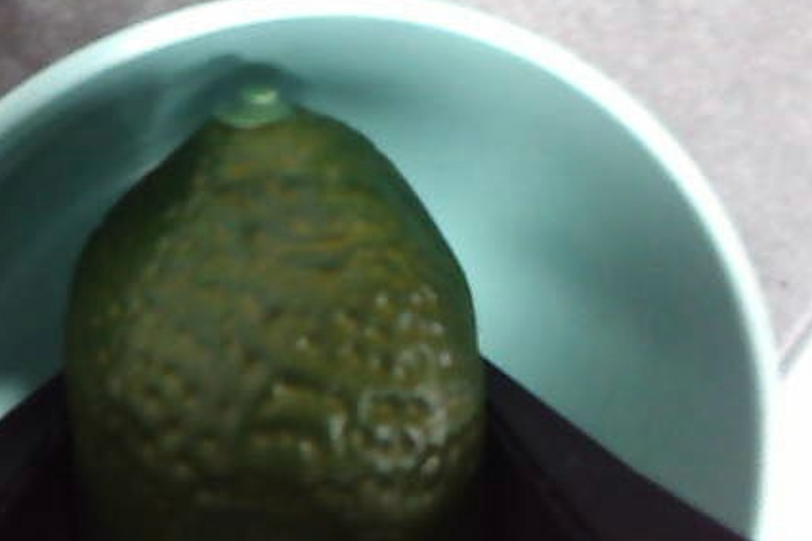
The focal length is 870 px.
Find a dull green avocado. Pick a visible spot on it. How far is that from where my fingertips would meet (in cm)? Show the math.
Where the fingertips would meet: at (286, 370), depth ~ 12.3 cm
Dull green avocado: at (276, 366), depth ~ 8.0 cm
Forward = object depth - fingertip depth = 8.0 - 12.3 = -4.3 cm
Right of the fingertips ~ -0.1 cm
Down from the fingertips ~ -1.1 cm
Distance = sqrt(forward**2 + right**2 + down**2) = sqrt((-4.3)**2 + (-0.1)**2 + (-1.1)**2) = 4.4 cm
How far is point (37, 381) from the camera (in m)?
0.132
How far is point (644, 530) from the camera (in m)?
0.076
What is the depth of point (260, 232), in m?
0.086
